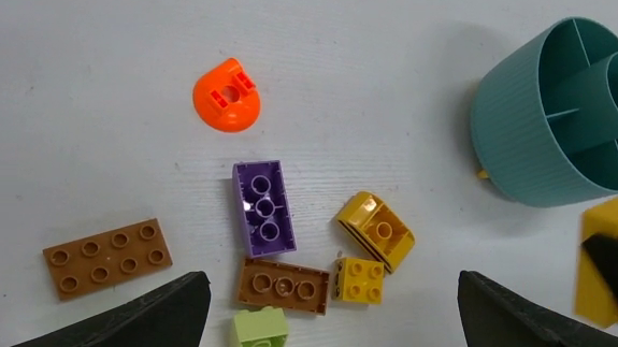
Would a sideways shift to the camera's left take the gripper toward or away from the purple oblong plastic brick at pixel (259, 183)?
toward
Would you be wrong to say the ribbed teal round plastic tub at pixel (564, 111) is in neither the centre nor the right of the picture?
yes
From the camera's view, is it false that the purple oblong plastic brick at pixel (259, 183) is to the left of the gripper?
no
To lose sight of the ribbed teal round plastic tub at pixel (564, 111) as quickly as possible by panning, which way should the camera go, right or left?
left
